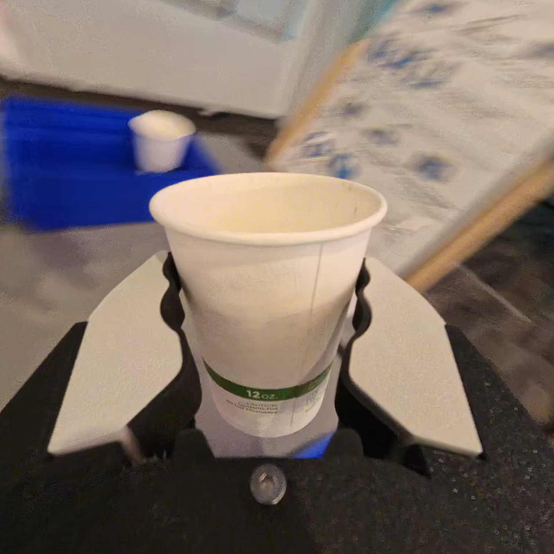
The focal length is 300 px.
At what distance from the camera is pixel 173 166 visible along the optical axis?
0.580 metres

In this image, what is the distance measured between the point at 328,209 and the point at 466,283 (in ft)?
8.781

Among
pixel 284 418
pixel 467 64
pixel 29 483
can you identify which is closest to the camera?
pixel 29 483

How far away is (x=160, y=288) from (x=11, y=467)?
2.21 inches

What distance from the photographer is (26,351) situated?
314 mm

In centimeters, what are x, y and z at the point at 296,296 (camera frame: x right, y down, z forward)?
(0.6, 0.6, 9.5)

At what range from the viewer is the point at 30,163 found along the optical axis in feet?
1.664

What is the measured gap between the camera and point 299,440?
13.79 inches

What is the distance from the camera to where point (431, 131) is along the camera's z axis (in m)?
0.365

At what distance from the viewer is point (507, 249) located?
10.753 ft

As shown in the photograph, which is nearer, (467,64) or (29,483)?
(29,483)

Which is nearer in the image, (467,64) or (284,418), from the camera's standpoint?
(284,418)

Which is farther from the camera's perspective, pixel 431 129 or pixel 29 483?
pixel 431 129

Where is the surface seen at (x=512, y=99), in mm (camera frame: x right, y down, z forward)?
(250, -190, 324)

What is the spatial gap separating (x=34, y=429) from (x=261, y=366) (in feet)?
0.228

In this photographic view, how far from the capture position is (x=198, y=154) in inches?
21.47

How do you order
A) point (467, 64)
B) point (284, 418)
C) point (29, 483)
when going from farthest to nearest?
point (467, 64) → point (284, 418) → point (29, 483)

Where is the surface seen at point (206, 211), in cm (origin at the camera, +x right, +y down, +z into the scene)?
(-3.3, -3.0, 13.4)

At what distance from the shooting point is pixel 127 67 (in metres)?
2.411

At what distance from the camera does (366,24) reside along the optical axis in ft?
9.662

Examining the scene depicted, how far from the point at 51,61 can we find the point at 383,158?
9.434 ft
